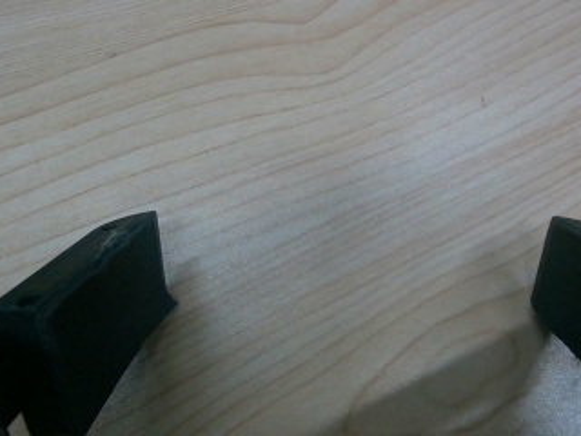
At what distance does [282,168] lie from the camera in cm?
11.3

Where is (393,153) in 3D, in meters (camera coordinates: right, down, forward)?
(0.030, -0.019, 0.113)

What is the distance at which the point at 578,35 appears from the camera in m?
0.131

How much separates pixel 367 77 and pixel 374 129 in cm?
2.1

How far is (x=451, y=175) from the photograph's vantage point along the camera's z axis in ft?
0.359

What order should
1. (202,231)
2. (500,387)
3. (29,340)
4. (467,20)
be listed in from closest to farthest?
(29,340) < (500,387) < (202,231) < (467,20)

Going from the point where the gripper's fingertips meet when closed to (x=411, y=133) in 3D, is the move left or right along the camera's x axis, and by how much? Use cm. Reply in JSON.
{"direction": "right", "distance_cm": 2.0}

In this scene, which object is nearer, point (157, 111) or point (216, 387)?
point (216, 387)

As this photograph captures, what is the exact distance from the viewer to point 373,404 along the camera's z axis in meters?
0.086

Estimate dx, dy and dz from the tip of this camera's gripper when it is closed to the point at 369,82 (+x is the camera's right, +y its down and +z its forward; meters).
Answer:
(0.009, -0.051, 0.012)

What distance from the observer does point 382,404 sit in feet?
0.281

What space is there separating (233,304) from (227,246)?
0.015 m

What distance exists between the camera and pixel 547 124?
115mm

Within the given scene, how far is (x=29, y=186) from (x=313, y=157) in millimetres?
80

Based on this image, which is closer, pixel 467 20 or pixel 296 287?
pixel 296 287

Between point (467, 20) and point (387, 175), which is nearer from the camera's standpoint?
point (387, 175)

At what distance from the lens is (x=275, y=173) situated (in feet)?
0.368

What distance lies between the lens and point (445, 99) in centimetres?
12.1

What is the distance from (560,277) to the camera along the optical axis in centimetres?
7.5

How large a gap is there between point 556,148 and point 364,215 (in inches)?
2.46

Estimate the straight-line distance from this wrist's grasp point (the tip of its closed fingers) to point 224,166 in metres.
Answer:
0.041

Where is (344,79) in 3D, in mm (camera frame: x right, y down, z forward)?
(17, -45, 126)

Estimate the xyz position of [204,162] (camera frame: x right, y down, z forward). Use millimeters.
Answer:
(-24, -16, 115)

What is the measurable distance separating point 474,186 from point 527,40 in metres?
0.064

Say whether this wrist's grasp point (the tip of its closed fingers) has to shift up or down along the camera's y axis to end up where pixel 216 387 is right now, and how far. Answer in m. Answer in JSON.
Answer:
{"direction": "down", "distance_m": 0.030}

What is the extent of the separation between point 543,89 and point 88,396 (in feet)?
0.473

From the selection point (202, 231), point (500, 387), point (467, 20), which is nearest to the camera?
point (500, 387)
